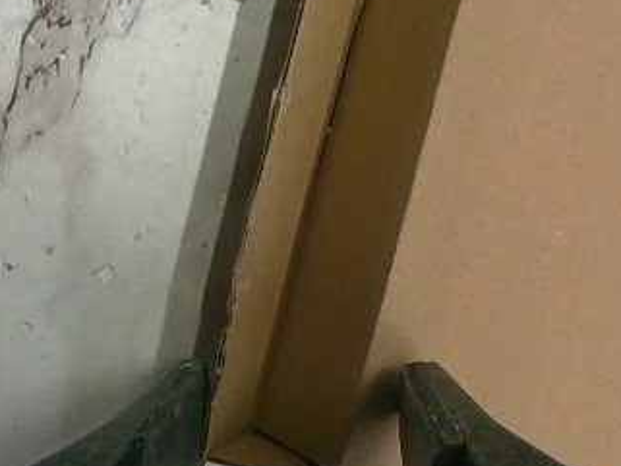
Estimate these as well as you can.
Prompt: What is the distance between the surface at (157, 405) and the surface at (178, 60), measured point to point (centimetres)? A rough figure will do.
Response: 7 cm

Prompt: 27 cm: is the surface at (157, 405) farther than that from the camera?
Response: no

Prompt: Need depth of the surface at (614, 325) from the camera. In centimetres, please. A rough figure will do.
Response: 19 cm

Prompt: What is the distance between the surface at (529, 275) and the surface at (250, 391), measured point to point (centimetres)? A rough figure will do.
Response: 6 cm

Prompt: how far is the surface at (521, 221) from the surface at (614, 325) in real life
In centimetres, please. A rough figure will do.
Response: 5 cm

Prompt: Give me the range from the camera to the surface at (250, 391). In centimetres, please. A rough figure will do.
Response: 15 cm

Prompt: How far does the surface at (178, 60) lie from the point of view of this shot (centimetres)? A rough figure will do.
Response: 15 cm

